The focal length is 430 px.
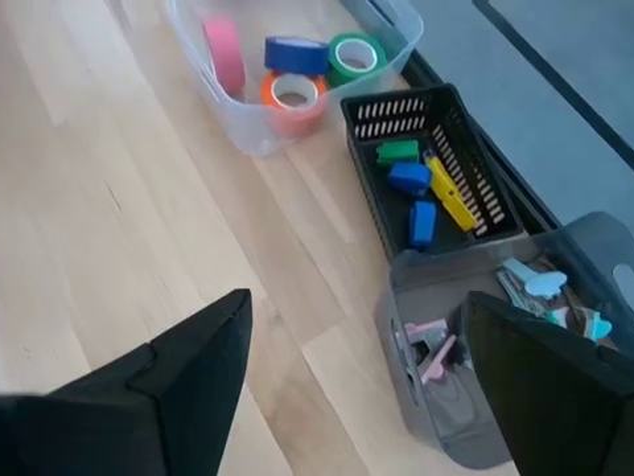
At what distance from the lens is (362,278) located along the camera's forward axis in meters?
0.367

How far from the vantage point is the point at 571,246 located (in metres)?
0.349

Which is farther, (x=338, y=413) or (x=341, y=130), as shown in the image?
(x=341, y=130)

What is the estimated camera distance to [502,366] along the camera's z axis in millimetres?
88

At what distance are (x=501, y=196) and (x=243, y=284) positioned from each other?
22.3 centimetres

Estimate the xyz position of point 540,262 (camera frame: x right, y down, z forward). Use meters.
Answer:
(0.201, 0.022, 0.382)

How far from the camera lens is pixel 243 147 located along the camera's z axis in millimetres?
395

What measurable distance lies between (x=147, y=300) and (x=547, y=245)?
332 mm

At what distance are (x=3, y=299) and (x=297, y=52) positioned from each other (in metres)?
0.318

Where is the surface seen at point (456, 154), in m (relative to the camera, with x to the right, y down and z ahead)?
(0.129, -0.078, 0.395)

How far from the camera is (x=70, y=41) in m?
0.430

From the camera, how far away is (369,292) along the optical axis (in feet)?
1.191

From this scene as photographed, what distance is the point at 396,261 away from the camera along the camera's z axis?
29.0 centimetres

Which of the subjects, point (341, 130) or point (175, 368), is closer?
point (175, 368)

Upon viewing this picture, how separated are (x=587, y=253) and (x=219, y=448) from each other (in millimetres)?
354

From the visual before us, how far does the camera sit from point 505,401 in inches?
3.42

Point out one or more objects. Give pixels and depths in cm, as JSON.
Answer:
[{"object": "grey bin", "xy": [470, 407], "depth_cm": 32.6}]

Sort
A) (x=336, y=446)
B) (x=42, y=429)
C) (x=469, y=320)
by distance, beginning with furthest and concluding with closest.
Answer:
(x=336, y=446) → (x=469, y=320) → (x=42, y=429)
